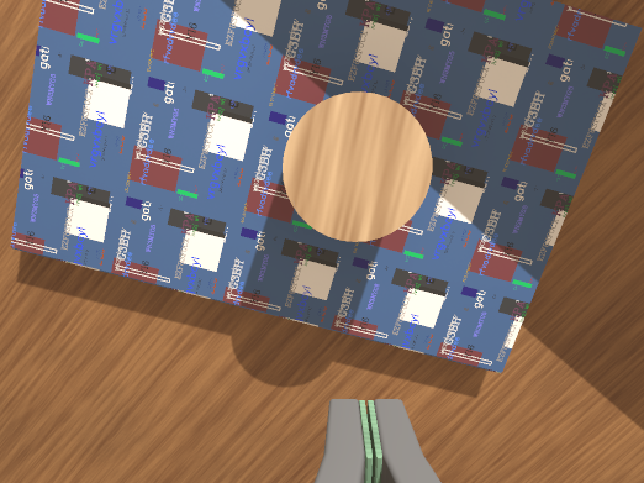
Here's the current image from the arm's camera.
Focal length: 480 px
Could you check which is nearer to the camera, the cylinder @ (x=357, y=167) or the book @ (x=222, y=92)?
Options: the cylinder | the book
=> the cylinder
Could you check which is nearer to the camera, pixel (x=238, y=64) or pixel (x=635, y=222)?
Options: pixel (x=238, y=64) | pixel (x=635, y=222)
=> pixel (x=238, y=64)
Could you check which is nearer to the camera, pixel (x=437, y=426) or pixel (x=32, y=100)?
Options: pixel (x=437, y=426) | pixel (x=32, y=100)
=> pixel (x=32, y=100)
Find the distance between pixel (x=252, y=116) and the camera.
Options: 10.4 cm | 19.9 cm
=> 19.9 cm
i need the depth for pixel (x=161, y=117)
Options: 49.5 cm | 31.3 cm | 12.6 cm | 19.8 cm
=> 19.8 cm
